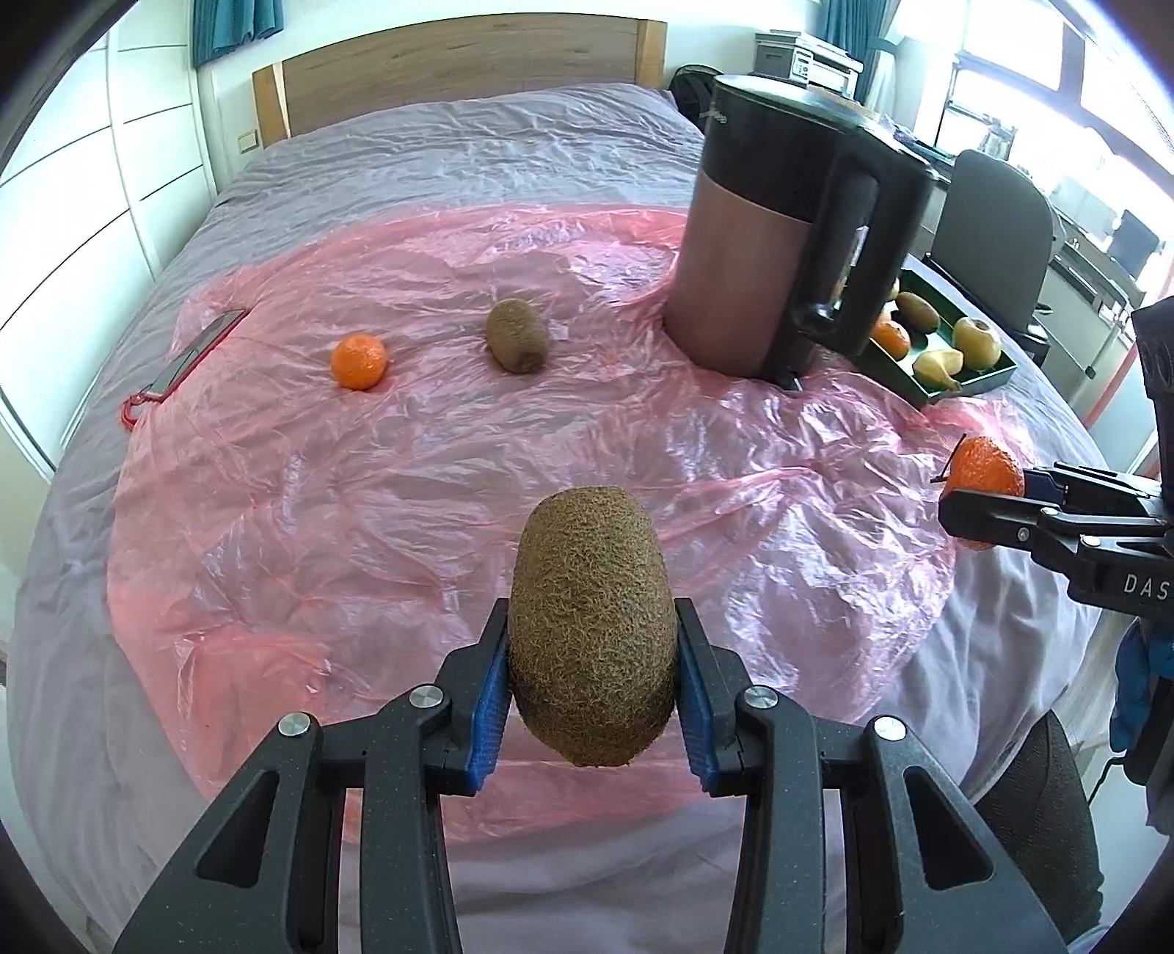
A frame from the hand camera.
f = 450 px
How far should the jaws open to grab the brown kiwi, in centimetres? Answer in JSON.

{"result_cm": 3.8}

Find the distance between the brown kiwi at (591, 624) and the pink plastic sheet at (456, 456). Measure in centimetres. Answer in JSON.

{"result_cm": 19.9}

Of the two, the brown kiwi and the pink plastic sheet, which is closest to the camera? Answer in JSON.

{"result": "brown kiwi"}

